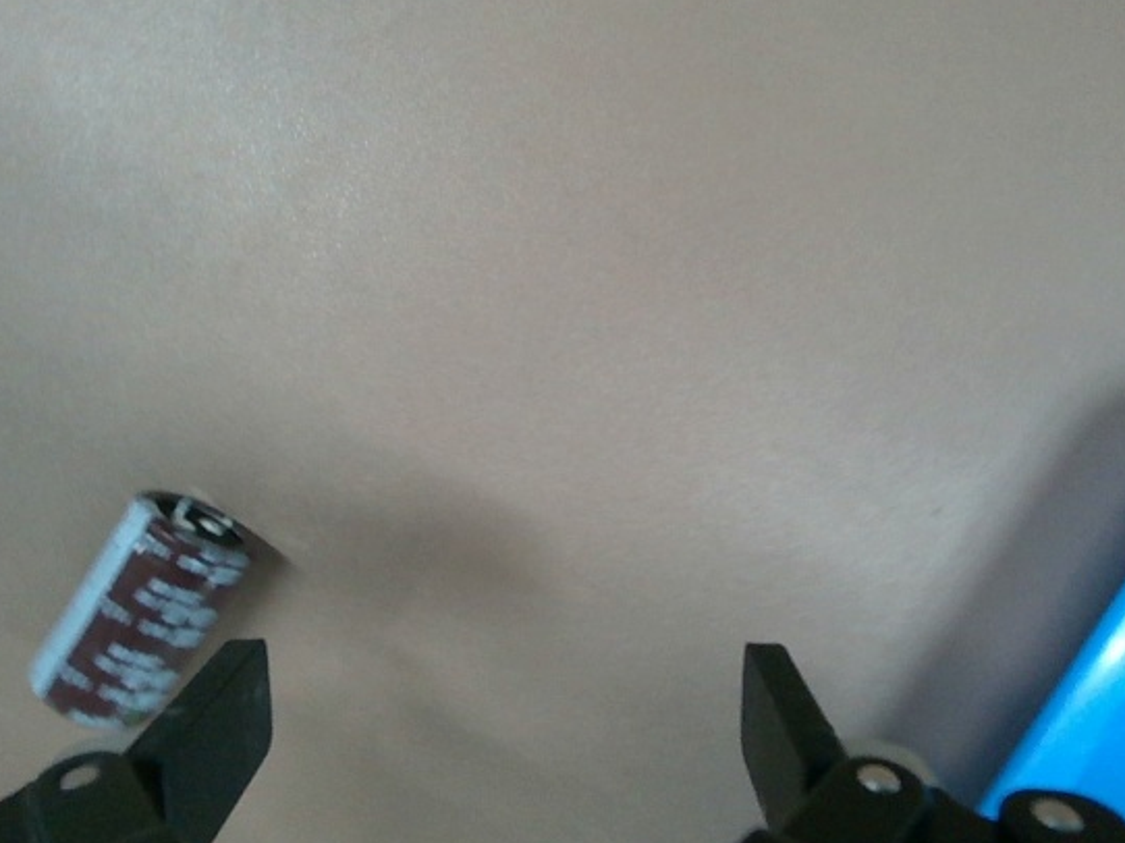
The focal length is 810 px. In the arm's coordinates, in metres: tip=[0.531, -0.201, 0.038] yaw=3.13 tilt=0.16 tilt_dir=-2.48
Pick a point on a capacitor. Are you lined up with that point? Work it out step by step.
Capacitor: at (142, 613)
Spot straight below the gripper: (496, 622)
Gap right in the image ≈ -0.078 m
Gap up in the image ≈ 0.014 m
Image right, in the arm's axes = (cos(yaw), sin(yaw)) = (cos(3.13), sin(3.13)) = (-1.000, 0.012)
Image up, in the arm's axes = (-sin(yaw), cos(yaw)) = (-0.012, -1.000)
Move = gap right * image right + gap up * image up = -0.078 * (-1.000, 0.012) + 0.014 * (-0.012, -1.000) = (0.078, -0.015) m
Goal = tip + move = (0.531, -0.201) + (0.078, -0.015) = (0.609, -0.216) m
Distance to move = sqrt(0.078^2 + (-0.015)^2) = 0.079 m
Lined up (within 0.02 m)? 0.079 >= 0.02, so no
